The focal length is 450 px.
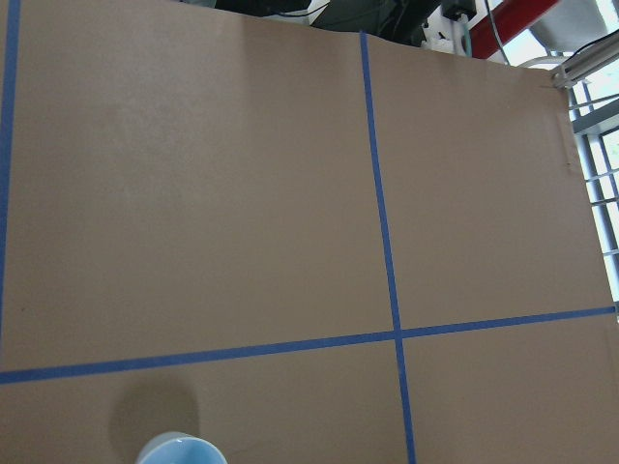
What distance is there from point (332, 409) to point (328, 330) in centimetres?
8.3

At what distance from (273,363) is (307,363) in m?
0.04

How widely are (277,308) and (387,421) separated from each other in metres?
0.18

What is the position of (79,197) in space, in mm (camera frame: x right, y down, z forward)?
(-219, -31, 425)

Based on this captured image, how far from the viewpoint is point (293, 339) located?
47.7cm

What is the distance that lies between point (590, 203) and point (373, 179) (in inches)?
16.01

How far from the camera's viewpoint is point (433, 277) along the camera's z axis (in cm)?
56.7

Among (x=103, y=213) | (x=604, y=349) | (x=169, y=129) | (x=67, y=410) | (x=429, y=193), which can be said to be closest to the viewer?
(x=67, y=410)

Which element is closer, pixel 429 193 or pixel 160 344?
pixel 160 344

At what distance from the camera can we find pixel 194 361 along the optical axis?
1.422ft

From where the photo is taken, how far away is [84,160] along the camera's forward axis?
434mm

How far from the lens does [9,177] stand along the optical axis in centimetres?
40.5

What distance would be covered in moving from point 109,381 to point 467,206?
0.48 m

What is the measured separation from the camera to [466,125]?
650mm

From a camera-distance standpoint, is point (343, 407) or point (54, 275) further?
point (343, 407)

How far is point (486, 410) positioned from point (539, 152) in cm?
40.2

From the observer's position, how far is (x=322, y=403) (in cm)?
47.4

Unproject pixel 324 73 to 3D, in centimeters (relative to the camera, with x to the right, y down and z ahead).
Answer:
(1.9, -20.0, 57.0)

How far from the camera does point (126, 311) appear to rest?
1.375 feet

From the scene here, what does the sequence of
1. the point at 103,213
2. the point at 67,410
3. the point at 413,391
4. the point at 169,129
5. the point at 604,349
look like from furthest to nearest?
the point at 604,349 > the point at 413,391 > the point at 169,129 > the point at 103,213 > the point at 67,410

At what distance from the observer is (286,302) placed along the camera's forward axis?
48.4cm

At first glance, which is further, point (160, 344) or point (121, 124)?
point (121, 124)

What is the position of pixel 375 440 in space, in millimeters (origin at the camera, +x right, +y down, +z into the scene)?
(72, 230, 489)
